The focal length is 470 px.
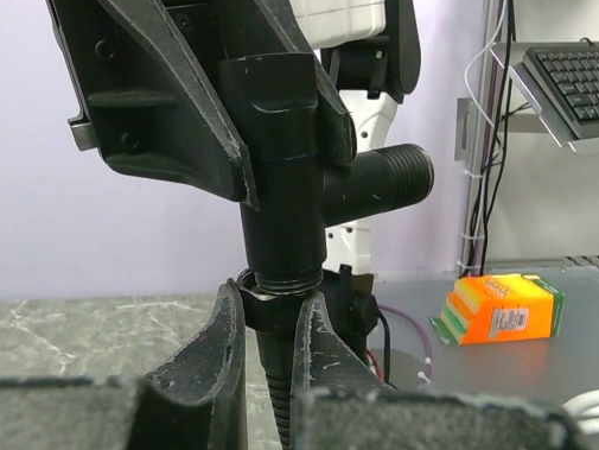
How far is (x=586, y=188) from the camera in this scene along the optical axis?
0.88 m

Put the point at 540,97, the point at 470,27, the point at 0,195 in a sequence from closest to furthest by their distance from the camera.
the point at 540,97, the point at 470,27, the point at 0,195

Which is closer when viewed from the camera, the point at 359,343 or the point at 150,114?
the point at 150,114

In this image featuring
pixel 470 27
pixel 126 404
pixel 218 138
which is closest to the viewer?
pixel 126 404

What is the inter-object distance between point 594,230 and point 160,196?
2.715ft

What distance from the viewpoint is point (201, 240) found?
0.82 metres

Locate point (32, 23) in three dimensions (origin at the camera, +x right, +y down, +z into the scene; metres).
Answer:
(-0.403, -0.304, 0.708)

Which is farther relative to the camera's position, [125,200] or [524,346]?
[125,200]

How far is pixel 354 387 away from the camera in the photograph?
2.94 inches

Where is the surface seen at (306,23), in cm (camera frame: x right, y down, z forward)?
(0.5, -15.4, 36.0)

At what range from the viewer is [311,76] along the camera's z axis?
12.1 cm

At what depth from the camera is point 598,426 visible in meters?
0.45

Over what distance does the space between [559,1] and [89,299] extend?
0.95 meters

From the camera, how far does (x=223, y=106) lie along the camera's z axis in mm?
120

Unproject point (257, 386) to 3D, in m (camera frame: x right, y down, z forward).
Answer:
(-0.007, 0.026, 0.074)

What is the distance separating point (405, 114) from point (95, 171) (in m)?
0.53

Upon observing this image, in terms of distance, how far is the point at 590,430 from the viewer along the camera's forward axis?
44.9 cm

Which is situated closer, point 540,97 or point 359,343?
point 359,343

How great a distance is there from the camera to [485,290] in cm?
62.2

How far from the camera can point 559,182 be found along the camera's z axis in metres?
0.88

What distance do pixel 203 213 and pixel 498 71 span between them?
0.52 metres
